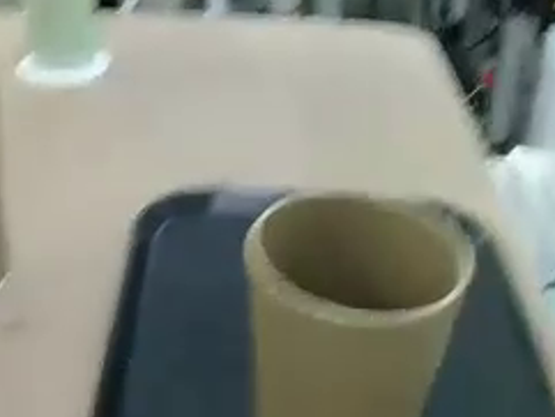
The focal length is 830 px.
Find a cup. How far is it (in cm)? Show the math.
Pixel: (355, 279)
Edge pixels: (254, 368), (436, 368)
Span in the image = 436 − 254 = 182 px
Real span ≈ 7.4 cm
Distance from the camera = focal length × real span ÷ span in the image = 830 × 7.4 ÷ 182 = 33.7 cm
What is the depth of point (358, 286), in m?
0.373
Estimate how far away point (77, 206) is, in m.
0.627
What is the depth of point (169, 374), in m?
0.485
